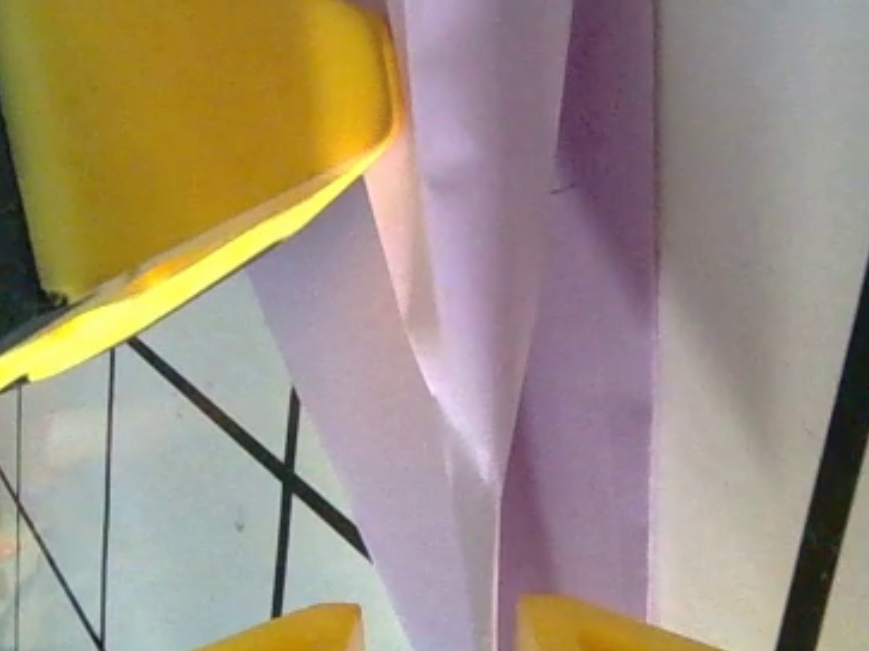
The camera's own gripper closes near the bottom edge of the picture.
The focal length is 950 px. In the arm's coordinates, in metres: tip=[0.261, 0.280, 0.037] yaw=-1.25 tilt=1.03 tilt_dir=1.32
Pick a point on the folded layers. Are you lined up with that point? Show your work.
Folded layers: pixel (489, 195)
Where the gripper would land if lowered straight down: (624, 598)
Offset right in the image ≈ 0.001 m
Offset up in the image ≈ 0.045 m
Image right, in the arm's axes = (cos(yaw), sin(yaw)) = (cos(-1.25), sin(-1.25)) = (0.315, -0.949)
Image up, in the arm's axes = (-sin(yaw), cos(yaw)) = (0.949, 0.315)
Move = offset right * image right + offset up * image up = 0.001 * (0.315, -0.949) + 0.045 * (0.949, 0.315) = (0.043, 0.013) m
Target = tip + move = (0.261, 0.280) + (0.043, 0.013) = (0.304, 0.293) m
Length of the move = sqrt(0.043^2 + 0.013^2) = 0.045 m
Lined up (within 0.02 m)? 0.045 >= 0.02, so no
